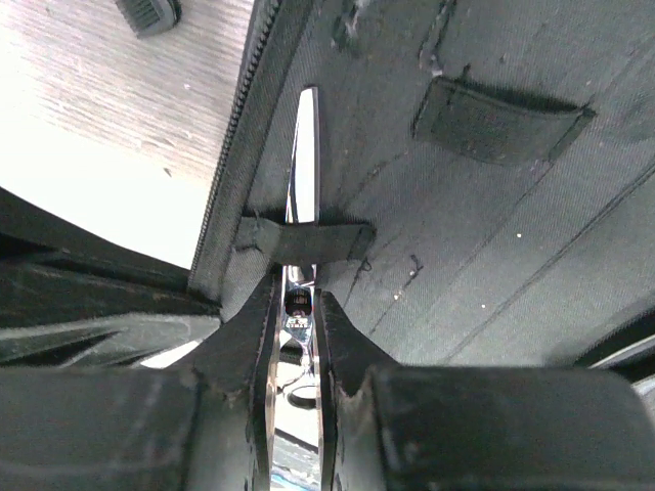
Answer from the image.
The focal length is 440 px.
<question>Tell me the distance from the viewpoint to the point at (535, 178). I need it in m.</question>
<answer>0.131 metres.</answer>
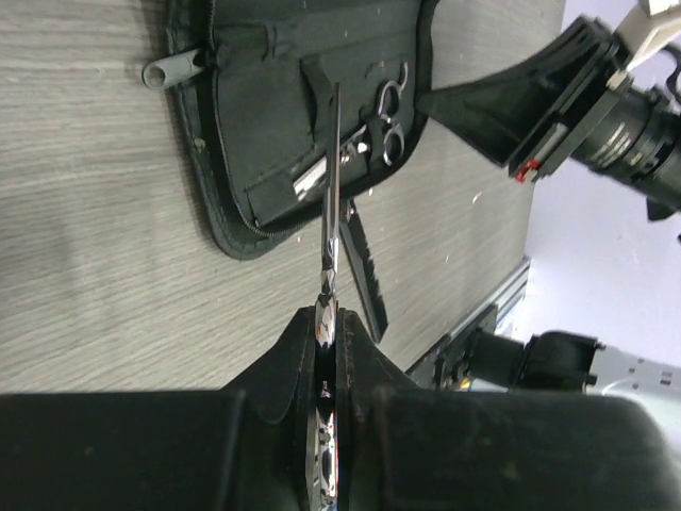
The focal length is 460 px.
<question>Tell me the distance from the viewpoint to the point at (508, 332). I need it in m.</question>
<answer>0.791 metres.</answer>
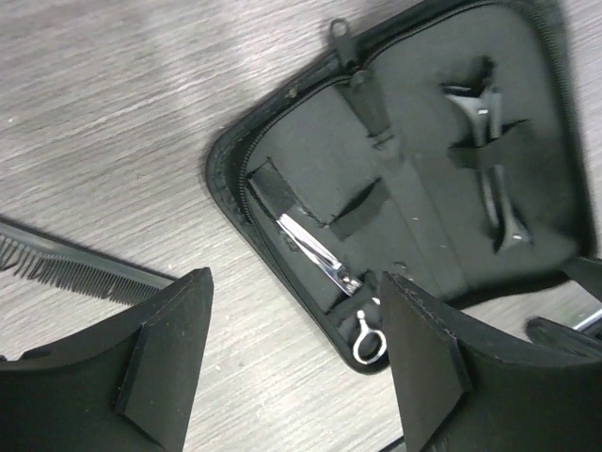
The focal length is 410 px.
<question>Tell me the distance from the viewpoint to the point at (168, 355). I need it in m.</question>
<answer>0.100 metres.</answer>
